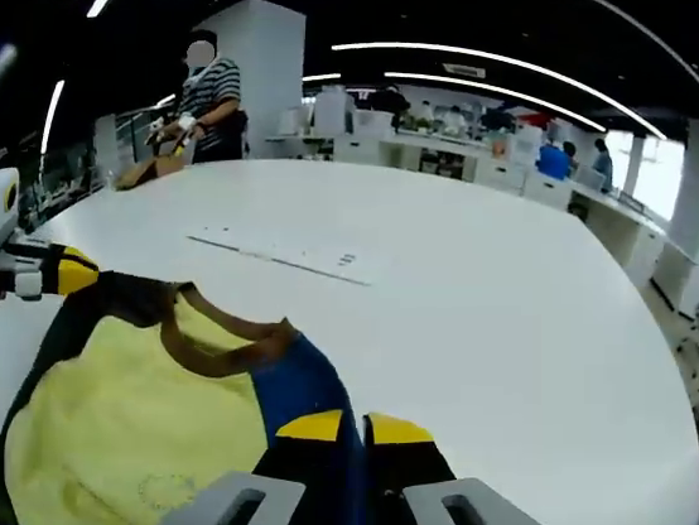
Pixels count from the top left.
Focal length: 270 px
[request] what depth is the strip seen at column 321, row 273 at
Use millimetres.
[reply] 276
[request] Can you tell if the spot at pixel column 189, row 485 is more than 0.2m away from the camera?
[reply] No.
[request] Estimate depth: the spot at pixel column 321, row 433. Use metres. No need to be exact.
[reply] 0.08
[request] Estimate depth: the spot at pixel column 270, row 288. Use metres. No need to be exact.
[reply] 0.25
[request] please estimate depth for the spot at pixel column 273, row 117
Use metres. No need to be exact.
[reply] 2.46
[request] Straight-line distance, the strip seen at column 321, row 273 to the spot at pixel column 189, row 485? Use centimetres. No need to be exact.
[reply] 23
